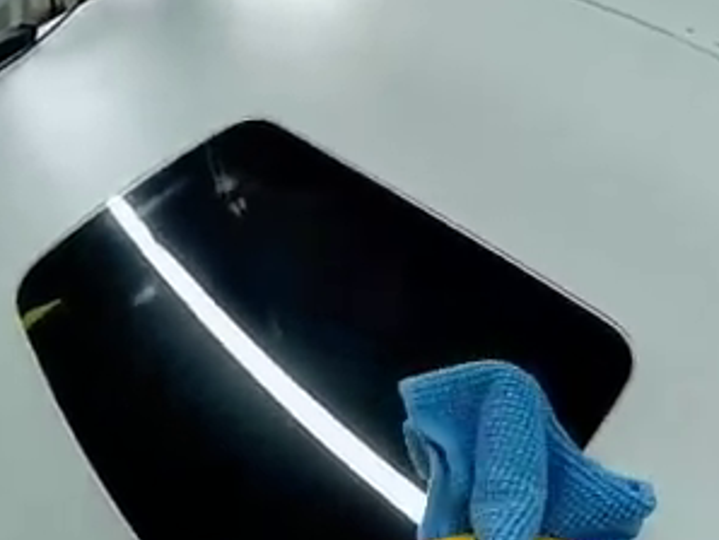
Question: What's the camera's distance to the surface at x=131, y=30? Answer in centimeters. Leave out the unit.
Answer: 44

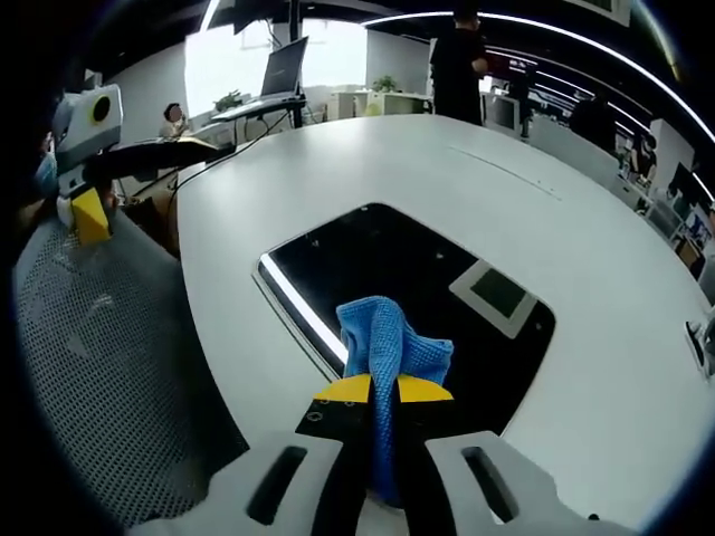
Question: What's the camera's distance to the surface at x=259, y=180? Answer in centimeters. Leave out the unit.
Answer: 33

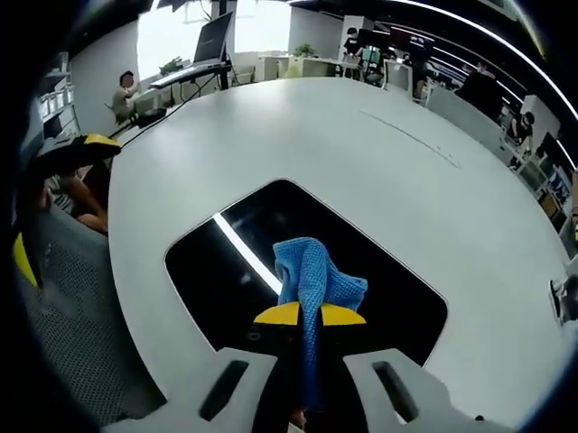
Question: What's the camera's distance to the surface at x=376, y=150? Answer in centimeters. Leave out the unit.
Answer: 29

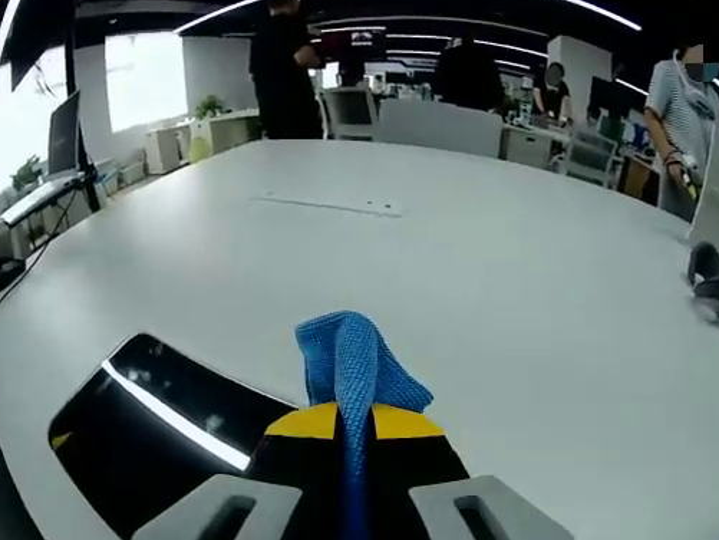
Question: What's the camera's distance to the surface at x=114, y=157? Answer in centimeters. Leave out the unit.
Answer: 312

